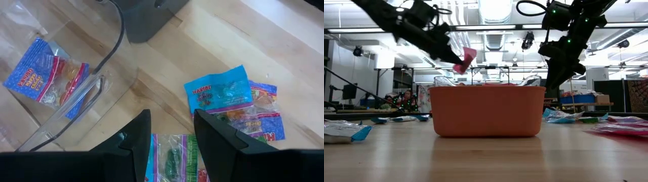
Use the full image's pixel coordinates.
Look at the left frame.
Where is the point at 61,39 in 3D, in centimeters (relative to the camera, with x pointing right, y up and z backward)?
(-14.3, 7.4, -23.6)

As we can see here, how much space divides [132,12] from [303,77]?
21.6 centimetres

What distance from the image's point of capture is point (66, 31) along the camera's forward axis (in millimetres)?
238

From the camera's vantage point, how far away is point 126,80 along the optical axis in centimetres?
21.8

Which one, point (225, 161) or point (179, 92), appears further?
point (179, 92)

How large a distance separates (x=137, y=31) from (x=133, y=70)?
2.05 inches

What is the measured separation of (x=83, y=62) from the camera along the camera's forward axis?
227mm

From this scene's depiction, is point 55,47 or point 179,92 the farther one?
point 55,47

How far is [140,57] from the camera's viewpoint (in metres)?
0.222

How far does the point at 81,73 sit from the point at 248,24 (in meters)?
0.228

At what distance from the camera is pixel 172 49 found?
0.221 metres

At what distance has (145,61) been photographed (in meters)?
0.221

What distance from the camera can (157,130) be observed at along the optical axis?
203 mm

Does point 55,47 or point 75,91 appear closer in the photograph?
point 75,91

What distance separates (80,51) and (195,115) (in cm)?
19.8

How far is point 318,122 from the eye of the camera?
19.1 cm

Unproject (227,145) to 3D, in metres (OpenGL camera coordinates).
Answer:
(0.027, -0.023, -0.066)
